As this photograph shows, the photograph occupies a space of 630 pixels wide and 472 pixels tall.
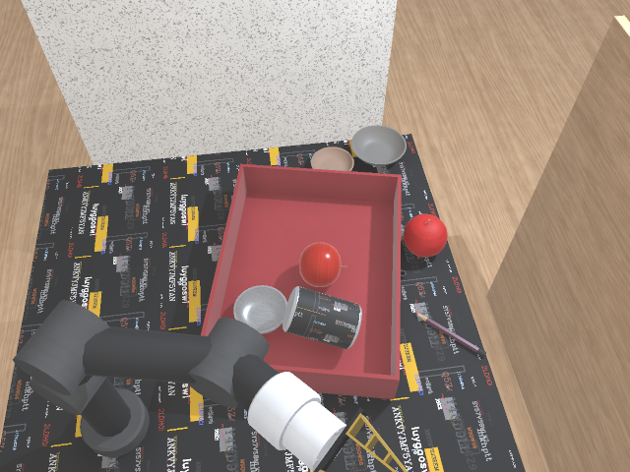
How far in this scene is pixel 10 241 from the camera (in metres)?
2.049

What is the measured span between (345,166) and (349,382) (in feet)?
1.578

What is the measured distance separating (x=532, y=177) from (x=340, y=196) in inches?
52.87

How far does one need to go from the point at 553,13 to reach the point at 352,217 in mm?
2316

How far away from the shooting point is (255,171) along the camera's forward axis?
1102 mm

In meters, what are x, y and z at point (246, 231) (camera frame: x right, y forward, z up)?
(-0.127, 1.094, 0.008)

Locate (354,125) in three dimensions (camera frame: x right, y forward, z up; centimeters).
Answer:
(10.7, 157.1, 29.6)

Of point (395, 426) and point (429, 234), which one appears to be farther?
point (429, 234)

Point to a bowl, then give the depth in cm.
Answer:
(378, 145), 122.7 cm

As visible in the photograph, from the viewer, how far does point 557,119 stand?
2415mm

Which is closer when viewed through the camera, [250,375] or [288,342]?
[250,375]

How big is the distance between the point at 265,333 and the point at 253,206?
0.273m

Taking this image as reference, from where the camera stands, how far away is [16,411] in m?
0.894

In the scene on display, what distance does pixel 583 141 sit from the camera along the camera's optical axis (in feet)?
4.088

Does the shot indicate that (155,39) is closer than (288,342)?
No

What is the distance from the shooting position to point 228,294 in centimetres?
101.3

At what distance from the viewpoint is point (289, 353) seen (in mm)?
947

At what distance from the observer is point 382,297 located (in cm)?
100.9
